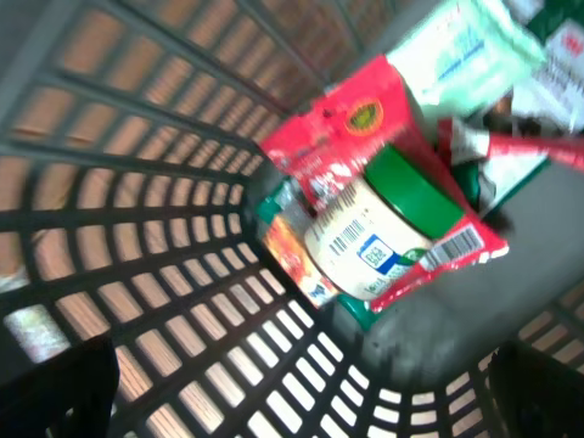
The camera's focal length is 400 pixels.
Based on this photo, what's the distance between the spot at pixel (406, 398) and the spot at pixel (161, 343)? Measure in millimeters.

195

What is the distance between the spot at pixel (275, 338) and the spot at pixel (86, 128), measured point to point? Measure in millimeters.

180

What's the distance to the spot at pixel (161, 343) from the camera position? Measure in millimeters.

211

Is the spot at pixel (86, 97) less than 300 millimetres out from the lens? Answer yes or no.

Yes

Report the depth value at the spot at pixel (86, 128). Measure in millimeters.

182

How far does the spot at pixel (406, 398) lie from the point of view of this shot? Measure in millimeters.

301

